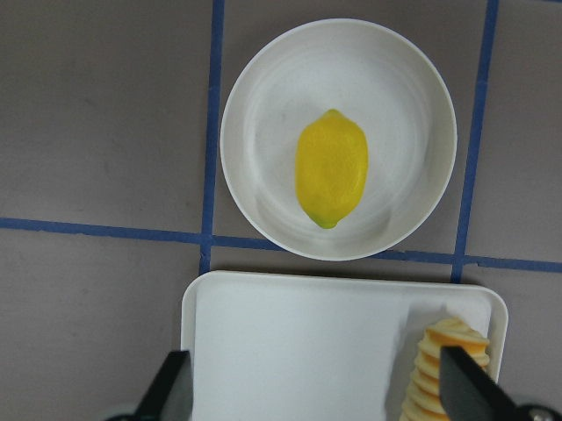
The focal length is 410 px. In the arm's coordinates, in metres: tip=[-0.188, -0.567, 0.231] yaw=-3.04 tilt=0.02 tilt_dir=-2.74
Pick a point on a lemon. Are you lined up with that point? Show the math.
Lemon: at (332, 155)
Going straight down, the gripper lands at: (292, 251)
Gap right in the image ≈ 0.030 m
Gap up in the image ≈ 0.084 m
Image right, in the arm's axes = (cos(yaw), sin(yaw)) = (cos(-3.04), sin(-3.04)) = (-0.995, -0.101)
Image up, in the arm's axes = (-sin(yaw), cos(yaw)) = (0.101, -0.995)
Move = gap right × image right + gap up × image up = 0.030 × (-0.995, -0.101) + 0.084 × (0.101, -0.995) = (-0.021, -0.087) m
Goal = tip + move = (-0.188, -0.567) + (-0.021, -0.087) = (-0.209, -0.654) m
Length of the move = √((-0.021)² + (-0.087)²) = 0.089 m
Lined up (within 0.02 m)? 0.089 ≥ 0.02, so no
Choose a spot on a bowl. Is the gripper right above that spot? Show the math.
Bowl: at (354, 66)
Going straight down, the gripper lands at: (292, 251)
Gap right in the image ≈ 0.056 m
Gap up in the image ≈ 0.162 m
Image right, in the arm's axes = (cos(yaw), sin(yaw)) = (cos(-3.04), sin(-3.04)) = (-0.995, -0.101)
Image up, in the arm's axes = (-sin(yaw), cos(yaw)) = (0.101, -0.995)
Move = gap right × image right + gap up × image up = 0.056 × (-0.995, -0.101) + 0.162 × (0.101, -0.995) = (-0.039, -0.167) m
Goal = tip + move = (-0.188, -0.567) + (-0.039, -0.167) = (-0.227, -0.734) m
Length of the move = √((-0.039)² + (-0.167)²) = 0.171 m
Lined up (within 0.02 m)? 0.171 ≥ 0.02, so no
